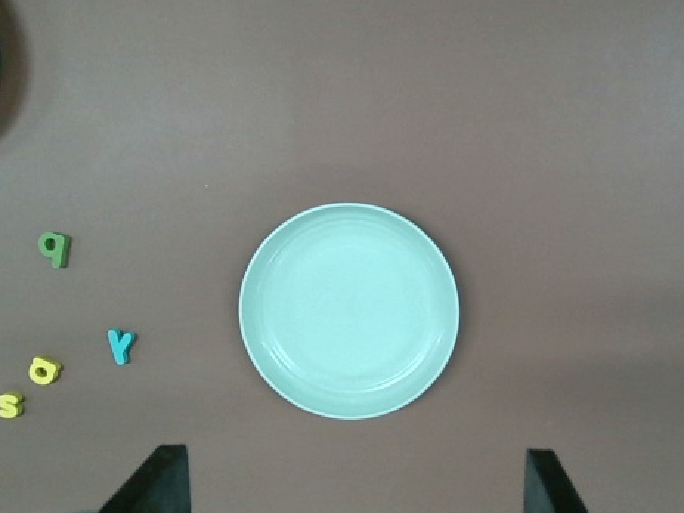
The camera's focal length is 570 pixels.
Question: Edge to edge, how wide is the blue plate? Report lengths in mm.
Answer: 198

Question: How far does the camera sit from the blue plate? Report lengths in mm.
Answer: 534

